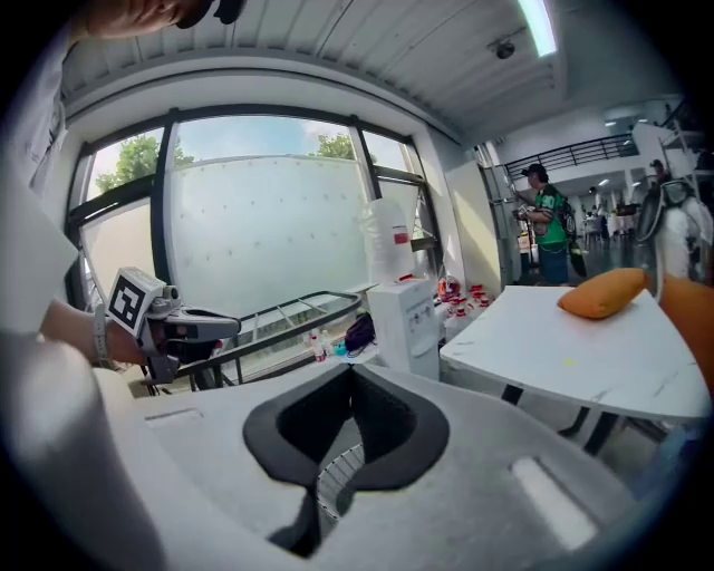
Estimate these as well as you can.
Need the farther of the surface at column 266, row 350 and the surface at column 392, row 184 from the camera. surface at column 392, row 184
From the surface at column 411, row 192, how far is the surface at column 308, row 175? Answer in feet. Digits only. 4.4
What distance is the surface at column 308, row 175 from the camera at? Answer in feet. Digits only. 4.1
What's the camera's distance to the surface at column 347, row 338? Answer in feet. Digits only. 4.0
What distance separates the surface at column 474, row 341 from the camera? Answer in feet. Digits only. 1.3
